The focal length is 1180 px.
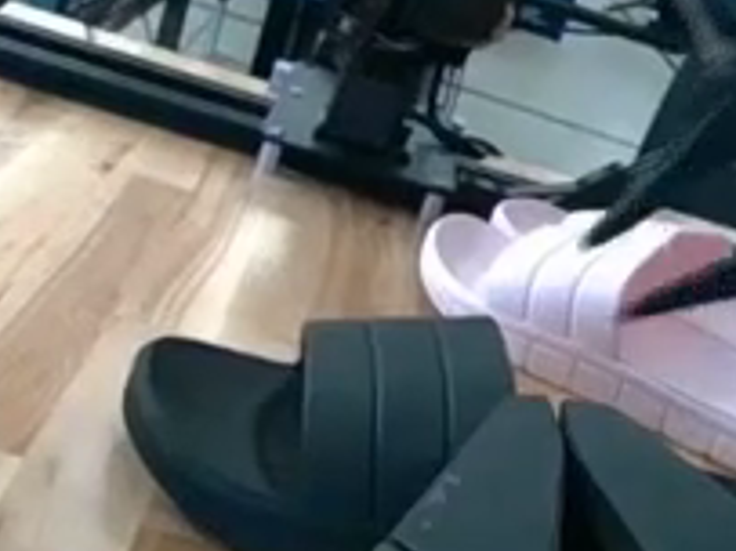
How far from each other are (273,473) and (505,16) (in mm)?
409

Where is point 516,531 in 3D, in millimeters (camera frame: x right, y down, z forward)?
(10, 17, 77)

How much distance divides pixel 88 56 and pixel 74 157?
0.159 m

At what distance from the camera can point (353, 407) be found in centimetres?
42.2

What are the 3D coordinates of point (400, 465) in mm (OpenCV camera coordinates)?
(12, 66, 408)

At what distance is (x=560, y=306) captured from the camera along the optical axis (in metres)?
0.585

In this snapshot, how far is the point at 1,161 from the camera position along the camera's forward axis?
0.650m

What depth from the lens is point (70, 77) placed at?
2.579 feet

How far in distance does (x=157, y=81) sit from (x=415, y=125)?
0.588ft

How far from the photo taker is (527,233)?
2.257ft

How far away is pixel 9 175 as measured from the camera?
638 millimetres

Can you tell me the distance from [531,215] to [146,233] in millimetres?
225

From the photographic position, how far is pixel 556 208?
2.320 feet

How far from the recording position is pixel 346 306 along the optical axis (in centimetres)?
61.4

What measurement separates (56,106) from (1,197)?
0.160m

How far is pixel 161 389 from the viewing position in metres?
0.452

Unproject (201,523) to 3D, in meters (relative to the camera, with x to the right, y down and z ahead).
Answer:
(-0.056, 0.086, 0.414)
